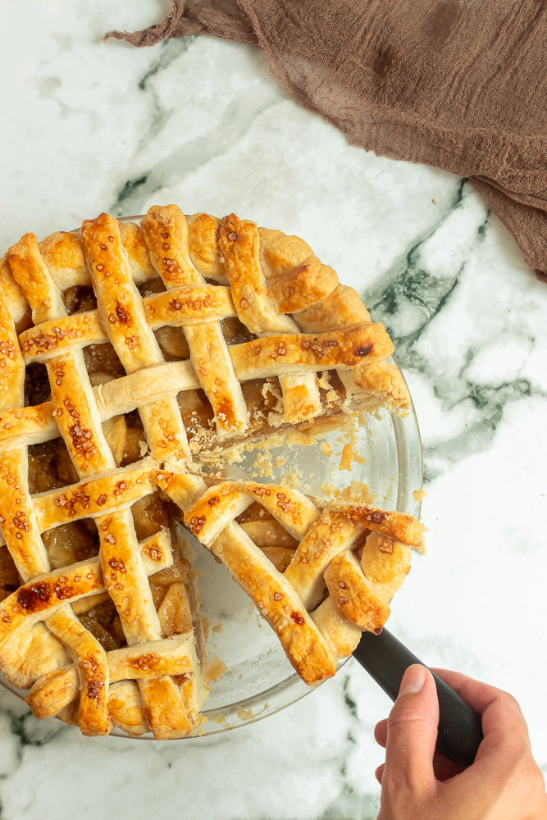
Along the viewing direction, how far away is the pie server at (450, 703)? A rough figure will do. The pie server at (450, 703) sits 0.43 m from the camera.
